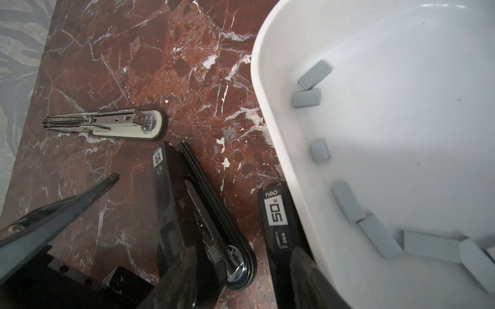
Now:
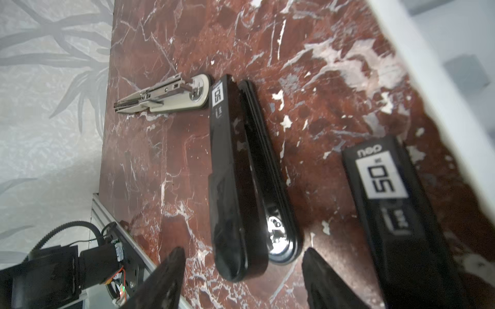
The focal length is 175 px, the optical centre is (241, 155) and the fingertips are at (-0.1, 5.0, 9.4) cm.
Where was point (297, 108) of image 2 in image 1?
[234, 153]
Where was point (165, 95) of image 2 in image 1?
[114, 123]
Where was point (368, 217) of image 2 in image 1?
[269, 237]
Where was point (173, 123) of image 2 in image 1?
[120, 149]
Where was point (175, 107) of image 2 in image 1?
[124, 135]
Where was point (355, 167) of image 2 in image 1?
[263, 204]
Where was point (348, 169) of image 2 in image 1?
[260, 205]
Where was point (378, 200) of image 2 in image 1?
[274, 226]
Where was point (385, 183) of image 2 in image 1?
[277, 215]
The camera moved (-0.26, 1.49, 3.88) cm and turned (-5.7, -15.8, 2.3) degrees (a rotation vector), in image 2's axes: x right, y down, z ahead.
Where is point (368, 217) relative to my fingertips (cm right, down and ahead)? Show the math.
In image 1: (269, 237)
Lens distortion: small
Corrected for the turn = (269, 237) rotated by (5.7, 15.8, -2.3) degrees = (323, 221)
Disparity in x = 323 - 368 = -45 px
Pixels from centre = 323 - 241 = 82 px
Depth = (focal length * move right - pixels from centre * move ahead) / disparity = (175 * (-0.26) - 82 * 3.88) / (-45) = (-45.5 - 318.16) / (-45) = -363.66 / (-45) = 8.1 cm
Right of the camera ≈ 5.9 cm
Down from the camera ≈ 2.7 cm
From the fingertips = (right, down, depth) - fingertips = (5.9, 2.7, 8.1) - (-0.1, 5.0, 9.4) = (6.0, -2.3, -1.3) cm
Would closing now pinch that exact spot? no
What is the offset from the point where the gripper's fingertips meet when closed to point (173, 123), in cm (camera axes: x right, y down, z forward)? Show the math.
In image 1: (120, 149)
Lens distortion: small, but non-square pixels can throw off triangulation
Depth ≈ 26.8 cm
Right of the camera ≈ -10.4 cm
Down from the camera ≈ -4.6 cm
From the fingertips = (right, down, depth) - fingertips = (-10.4, -4.6, 26.8) - (-0.1, 5.0, 9.4) = (-10.3, -9.6, 17.4) cm
Would closing now pinch that exact spot? no
